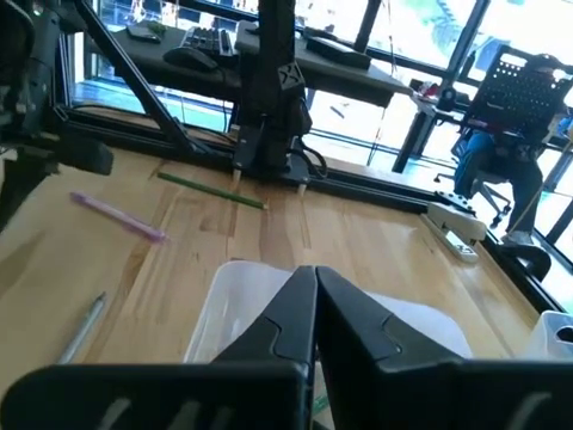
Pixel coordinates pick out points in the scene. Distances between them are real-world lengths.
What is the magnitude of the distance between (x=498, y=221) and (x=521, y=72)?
149.2 cm

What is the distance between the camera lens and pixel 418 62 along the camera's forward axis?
361.3 cm

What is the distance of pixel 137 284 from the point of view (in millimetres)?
361

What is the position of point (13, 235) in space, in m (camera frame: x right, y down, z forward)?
(-0.268, 0.020, 0.372)

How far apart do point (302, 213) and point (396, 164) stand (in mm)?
2531

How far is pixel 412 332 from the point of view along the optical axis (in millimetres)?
68

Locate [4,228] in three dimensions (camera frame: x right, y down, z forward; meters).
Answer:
(-0.280, 0.014, 0.376)

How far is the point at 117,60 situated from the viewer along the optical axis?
0.533 metres

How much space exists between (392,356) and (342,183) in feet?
2.033

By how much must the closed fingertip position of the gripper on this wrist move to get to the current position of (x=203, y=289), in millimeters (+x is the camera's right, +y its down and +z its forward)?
(-91, 54, 271)

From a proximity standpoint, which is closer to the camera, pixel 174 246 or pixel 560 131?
pixel 174 246

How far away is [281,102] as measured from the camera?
57.5cm

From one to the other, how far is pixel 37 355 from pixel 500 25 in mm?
4293

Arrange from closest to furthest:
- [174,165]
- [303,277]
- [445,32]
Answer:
1. [303,277]
2. [174,165]
3. [445,32]

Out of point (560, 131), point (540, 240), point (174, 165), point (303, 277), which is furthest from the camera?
point (540, 240)

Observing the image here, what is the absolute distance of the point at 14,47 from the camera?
0.906 feet

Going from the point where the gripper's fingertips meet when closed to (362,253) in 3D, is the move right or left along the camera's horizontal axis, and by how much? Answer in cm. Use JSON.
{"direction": "right", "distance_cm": 9.2}

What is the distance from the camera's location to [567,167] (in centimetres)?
354.6

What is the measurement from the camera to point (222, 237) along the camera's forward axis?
466mm

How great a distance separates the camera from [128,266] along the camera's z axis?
37.8 cm

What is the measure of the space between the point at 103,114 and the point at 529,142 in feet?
8.282

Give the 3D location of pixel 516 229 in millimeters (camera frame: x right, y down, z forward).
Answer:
(1823, 119, 3081)

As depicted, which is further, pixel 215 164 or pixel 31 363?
pixel 215 164

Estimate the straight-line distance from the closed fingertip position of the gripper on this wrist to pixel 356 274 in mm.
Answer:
376

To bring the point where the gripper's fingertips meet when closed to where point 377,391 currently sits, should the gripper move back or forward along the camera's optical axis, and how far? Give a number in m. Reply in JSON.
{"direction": "back", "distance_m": 0.053}

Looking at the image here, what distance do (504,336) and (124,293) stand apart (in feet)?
1.362

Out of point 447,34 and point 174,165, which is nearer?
point 174,165
